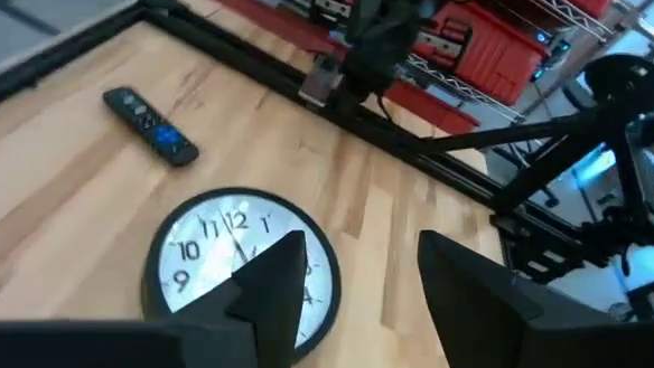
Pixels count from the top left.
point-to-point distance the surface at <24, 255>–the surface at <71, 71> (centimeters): 27.9
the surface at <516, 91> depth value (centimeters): 111.6
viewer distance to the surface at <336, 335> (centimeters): 41.1
